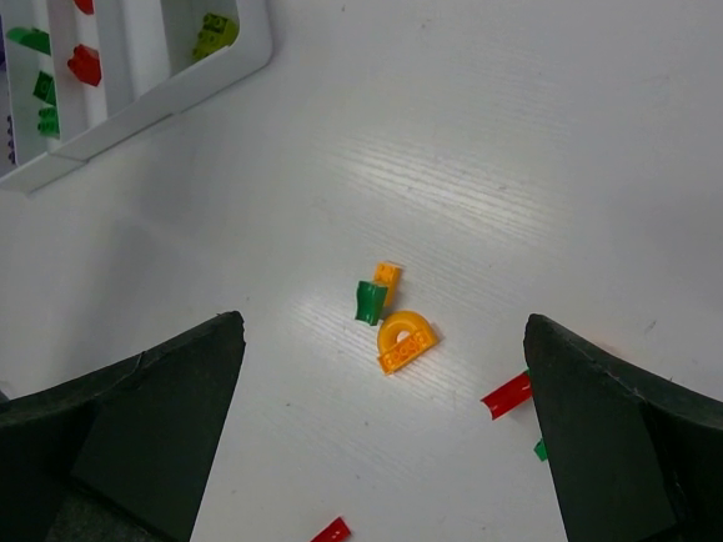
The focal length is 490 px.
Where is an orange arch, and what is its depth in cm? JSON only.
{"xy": [405, 341], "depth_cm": 37.1}
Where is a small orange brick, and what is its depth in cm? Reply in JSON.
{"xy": [385, 274], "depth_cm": 38.2}
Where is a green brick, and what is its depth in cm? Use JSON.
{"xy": [370, 301], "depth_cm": 36.9}
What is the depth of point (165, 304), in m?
0.499
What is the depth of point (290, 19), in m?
0.442
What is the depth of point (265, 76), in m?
0.453
